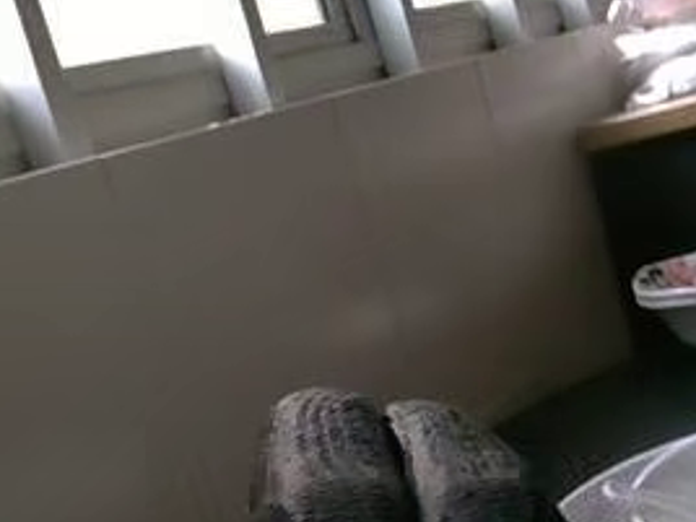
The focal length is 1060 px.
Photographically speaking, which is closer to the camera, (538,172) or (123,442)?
(123,442)

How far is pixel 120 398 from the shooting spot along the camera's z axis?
0.463 m

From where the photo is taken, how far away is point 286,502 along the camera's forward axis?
7.2 cm

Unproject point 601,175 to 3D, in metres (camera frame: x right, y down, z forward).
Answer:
(0.216, -0.072, 0.913)

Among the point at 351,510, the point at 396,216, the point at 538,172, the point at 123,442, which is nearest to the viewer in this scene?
the point at 351,510

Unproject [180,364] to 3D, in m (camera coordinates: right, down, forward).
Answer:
(-0.079, 0.050, 0.495)

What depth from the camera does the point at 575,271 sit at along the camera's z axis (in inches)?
33.83

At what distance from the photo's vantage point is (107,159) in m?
0.482

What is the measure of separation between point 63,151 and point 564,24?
705 millimetres

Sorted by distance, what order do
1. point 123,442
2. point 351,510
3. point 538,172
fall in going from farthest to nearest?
point 538,172 > point 123,442 > point 351,510

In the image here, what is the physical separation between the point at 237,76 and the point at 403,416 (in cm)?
61.0

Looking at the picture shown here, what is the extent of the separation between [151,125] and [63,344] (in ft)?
0.719

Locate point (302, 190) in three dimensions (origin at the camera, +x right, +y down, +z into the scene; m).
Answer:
(-0.026, -0.039, 0.596)

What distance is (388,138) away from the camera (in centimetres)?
67.9

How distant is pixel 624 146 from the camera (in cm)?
89.8

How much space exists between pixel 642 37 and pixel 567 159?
0.170 m

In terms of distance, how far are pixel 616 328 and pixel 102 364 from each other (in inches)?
21.73

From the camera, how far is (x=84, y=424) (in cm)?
44.4

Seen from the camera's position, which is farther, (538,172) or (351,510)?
(538,172)

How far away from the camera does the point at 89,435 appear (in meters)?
0.446

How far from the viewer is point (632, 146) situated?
89.5 centimetres

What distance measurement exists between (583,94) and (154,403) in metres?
0.567

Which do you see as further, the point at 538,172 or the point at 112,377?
the point at 538,172
